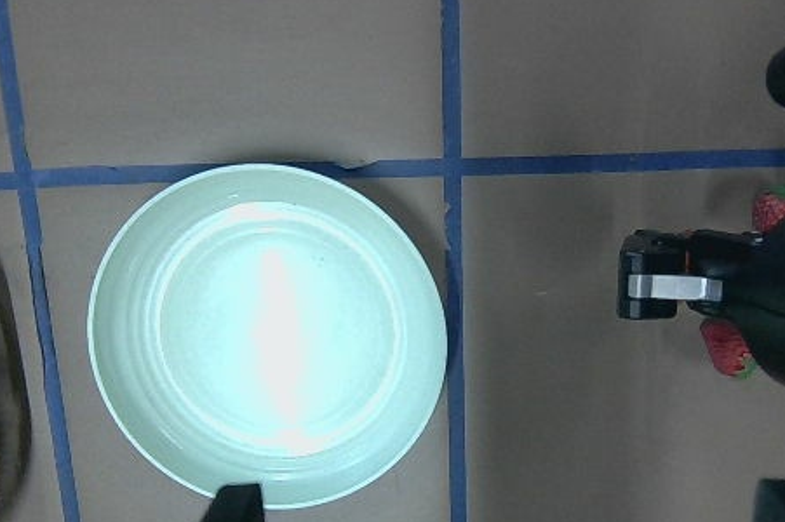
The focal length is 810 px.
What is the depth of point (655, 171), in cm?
44.9
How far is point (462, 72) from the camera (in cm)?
43.7
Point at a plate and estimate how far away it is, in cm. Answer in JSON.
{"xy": [267, 326], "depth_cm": 46.3}
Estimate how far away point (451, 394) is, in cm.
47.9
